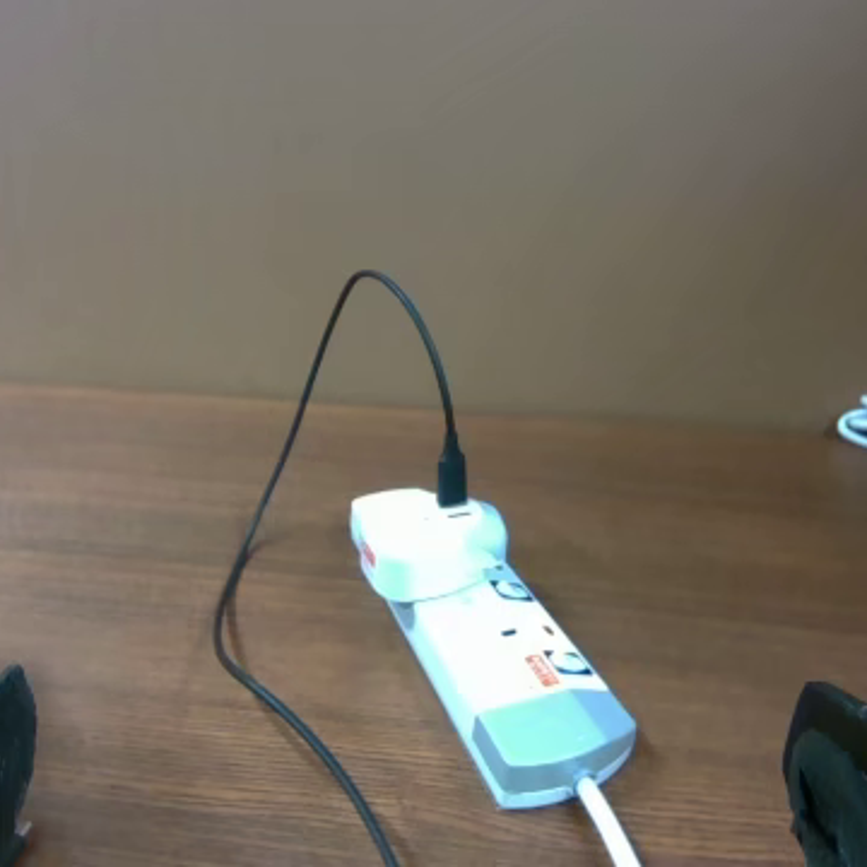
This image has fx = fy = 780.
Measured across, the white adapter at pixel (x=533, y=709) comes to sixty-four millimetres.
